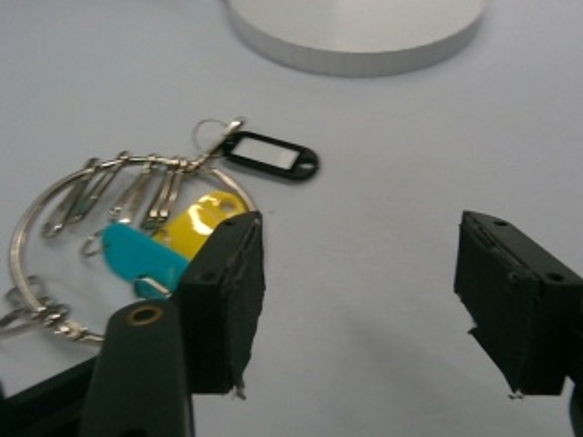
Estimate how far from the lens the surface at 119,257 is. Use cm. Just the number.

15.6

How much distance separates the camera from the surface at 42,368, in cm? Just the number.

14.4

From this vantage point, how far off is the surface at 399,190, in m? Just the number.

0.174

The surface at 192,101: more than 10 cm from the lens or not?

yes

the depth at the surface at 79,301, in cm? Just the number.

15.7

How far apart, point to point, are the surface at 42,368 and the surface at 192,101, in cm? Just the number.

14.1

